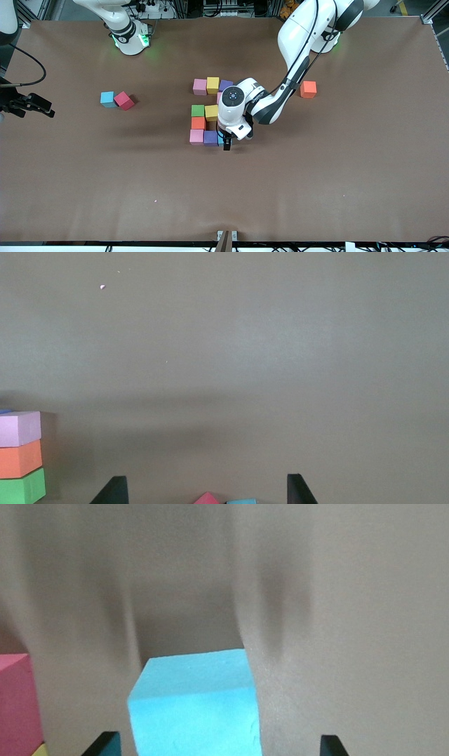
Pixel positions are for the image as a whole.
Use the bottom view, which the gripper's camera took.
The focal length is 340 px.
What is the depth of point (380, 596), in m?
0.207
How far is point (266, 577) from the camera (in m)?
0.200
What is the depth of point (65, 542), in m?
0.186
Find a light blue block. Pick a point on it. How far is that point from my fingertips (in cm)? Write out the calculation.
Where the fingertips would meet: at (221, 752), depth ≈ 16.4 cm
Light blue block: at (196, 729), depth ≈ 14.3 cm
Ahead = object depth - fingertip depth = 14.3 - 16.4 = -2.1 cm
Right of the fingertips ≈ -0.9 cm
Down from the fingertips ≈ -1.8 cm
Distance = sqrt(ahead^2 + right^2 + down^2) = sqrt((-2.1)^2 + (-0.9)^2 + (-1.8)^2) = 2.9 cm
